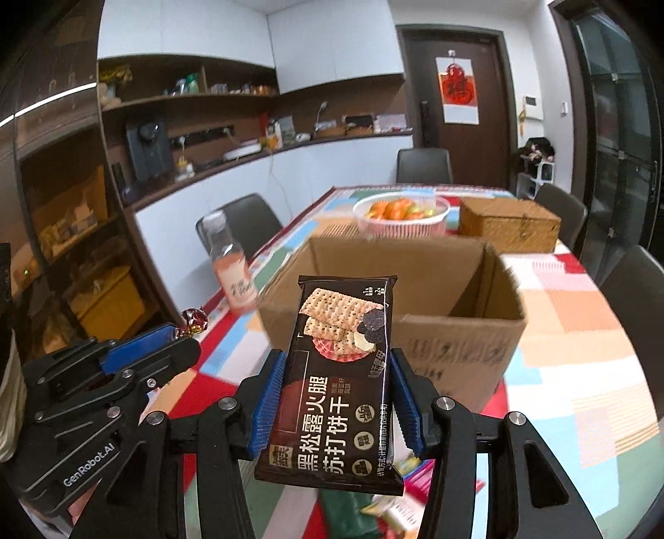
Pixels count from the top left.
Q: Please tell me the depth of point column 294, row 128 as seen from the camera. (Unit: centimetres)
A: 209.2
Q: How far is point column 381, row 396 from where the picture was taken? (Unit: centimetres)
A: 9.3
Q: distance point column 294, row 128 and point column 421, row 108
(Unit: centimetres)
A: 121.2
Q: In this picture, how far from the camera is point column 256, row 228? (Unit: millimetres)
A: 986
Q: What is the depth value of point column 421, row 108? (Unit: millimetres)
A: 1822
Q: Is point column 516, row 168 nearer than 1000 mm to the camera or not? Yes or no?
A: no
